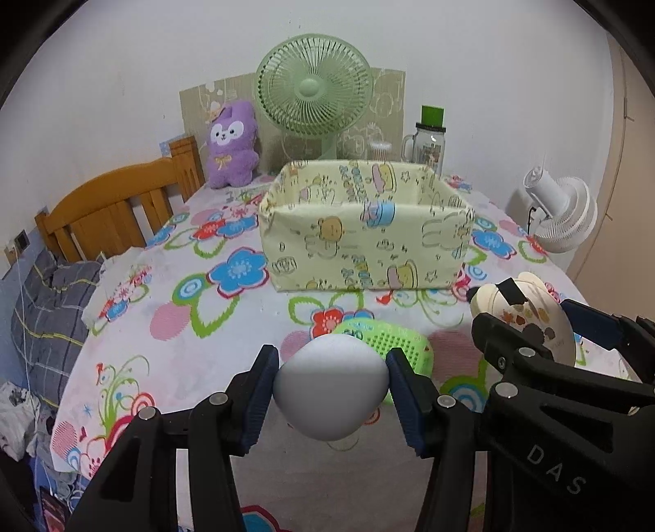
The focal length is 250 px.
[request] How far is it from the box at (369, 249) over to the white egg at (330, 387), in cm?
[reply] 14.7
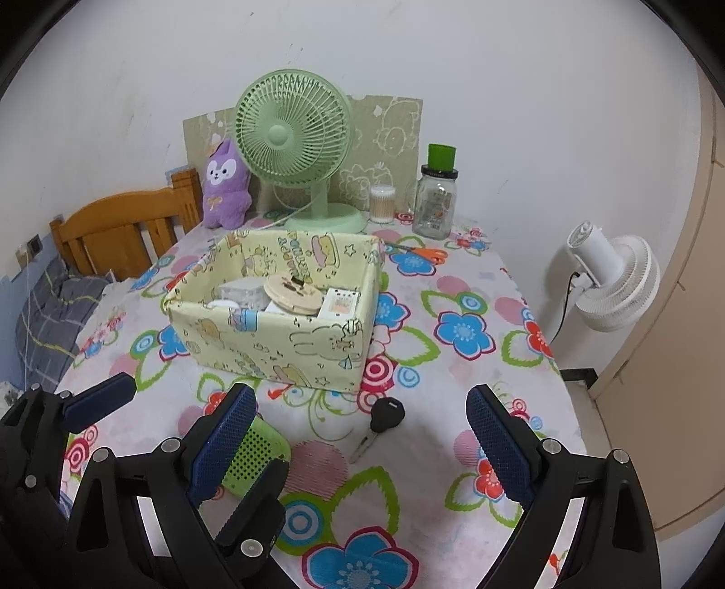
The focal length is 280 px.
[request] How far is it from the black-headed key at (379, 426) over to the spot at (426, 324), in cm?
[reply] 15.4
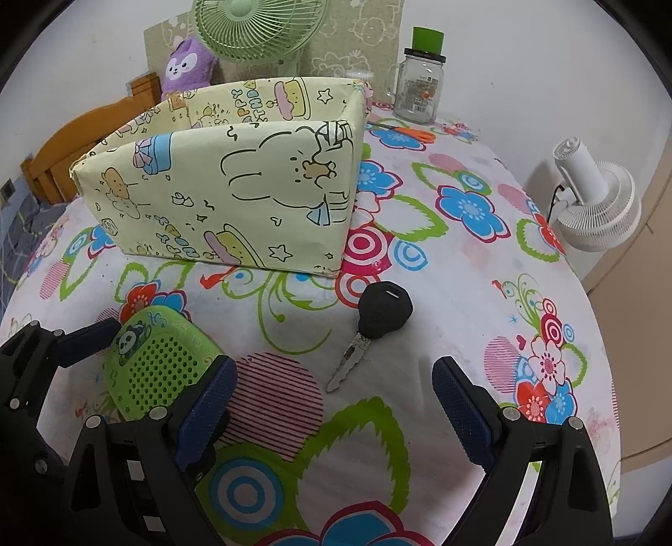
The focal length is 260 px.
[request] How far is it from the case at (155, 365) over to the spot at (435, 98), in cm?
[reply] 50.4
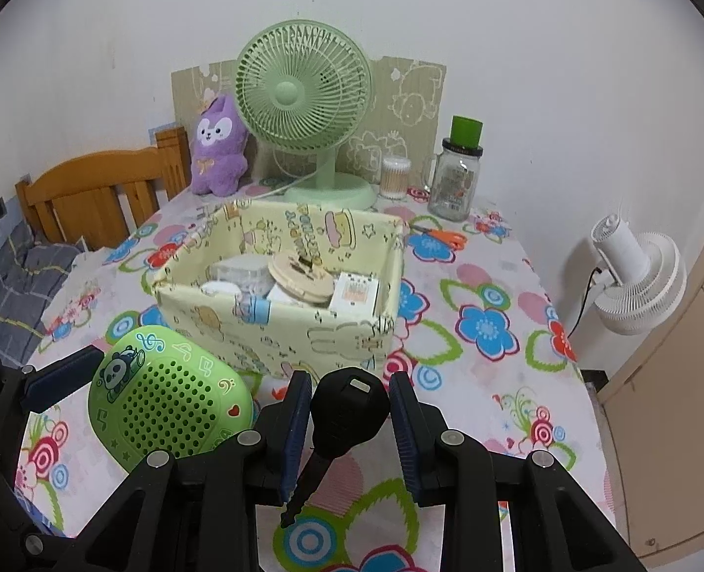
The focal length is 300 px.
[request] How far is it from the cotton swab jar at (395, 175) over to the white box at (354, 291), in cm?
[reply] 32.2
